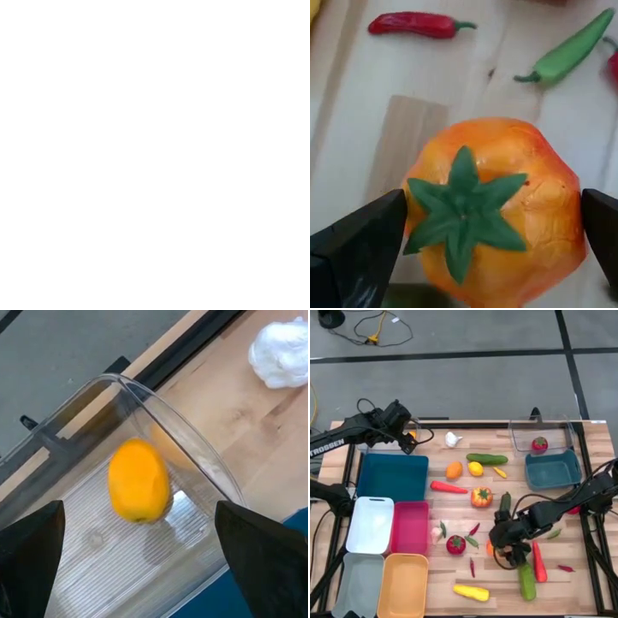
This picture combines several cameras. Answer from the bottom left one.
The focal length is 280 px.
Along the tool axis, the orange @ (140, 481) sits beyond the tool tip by 11.4 centimeters.
